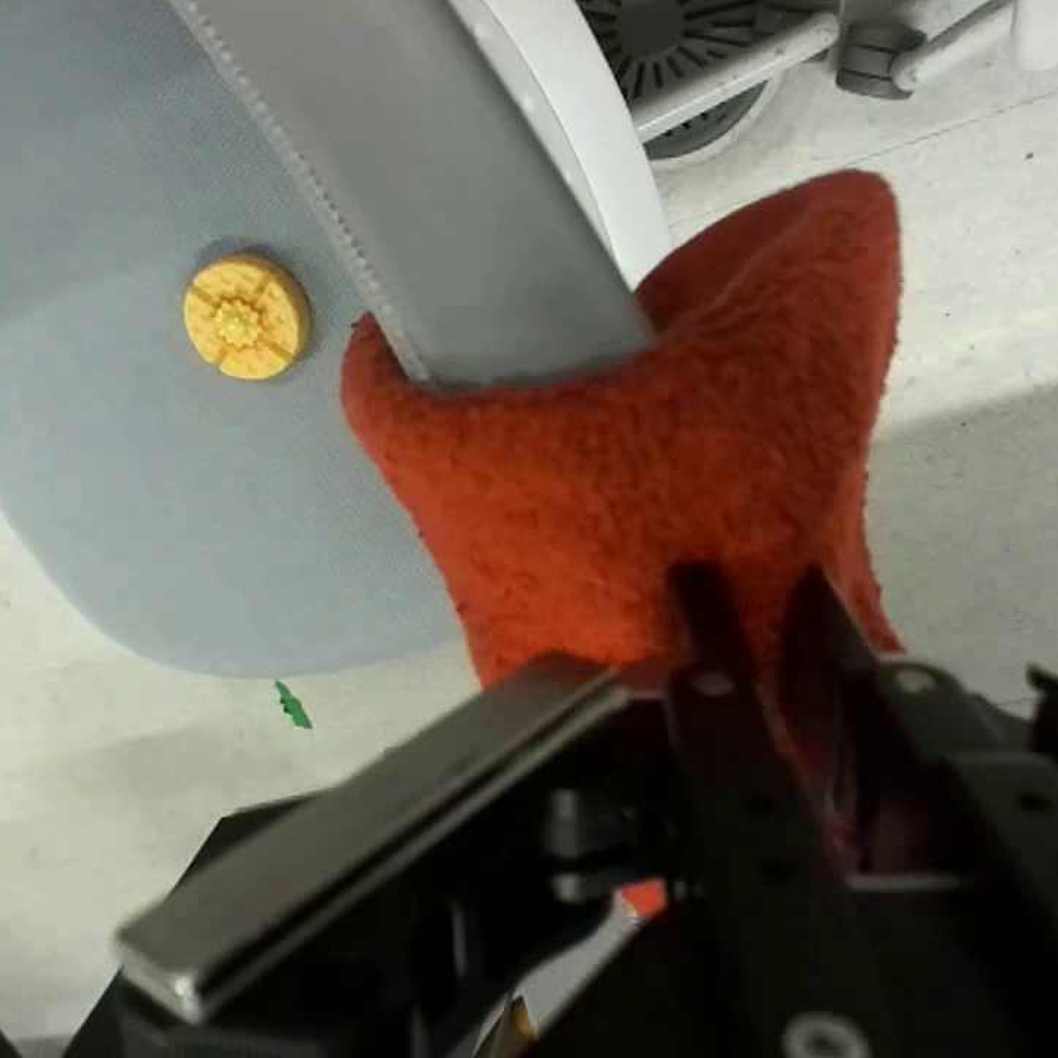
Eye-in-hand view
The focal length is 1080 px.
**gripper aperture needed for the yellow disc in cm? Number only.**
7.8

**From where this photo was taken, how far away is the yellow disc in cm? Number only.**
63.6

**The towel at (619, 484) is how far from the yellow disc at (246, 316) in cm? Number only.**
54.1

